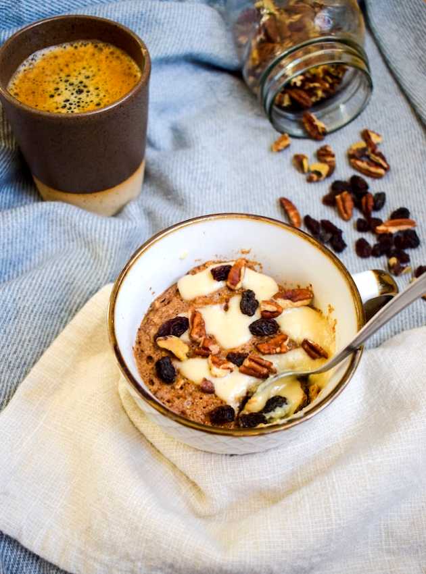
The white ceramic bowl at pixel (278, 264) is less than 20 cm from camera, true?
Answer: no
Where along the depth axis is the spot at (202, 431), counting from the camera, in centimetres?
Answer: 39.6
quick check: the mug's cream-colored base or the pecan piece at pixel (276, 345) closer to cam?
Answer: pecan piece
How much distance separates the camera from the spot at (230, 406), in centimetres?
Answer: 42.4
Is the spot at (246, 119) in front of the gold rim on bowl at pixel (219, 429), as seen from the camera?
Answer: no
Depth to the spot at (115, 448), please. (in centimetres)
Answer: 44.1
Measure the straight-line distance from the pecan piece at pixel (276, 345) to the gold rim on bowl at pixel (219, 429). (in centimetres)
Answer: 5.9
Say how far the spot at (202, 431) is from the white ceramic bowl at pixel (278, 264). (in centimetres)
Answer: 10.9
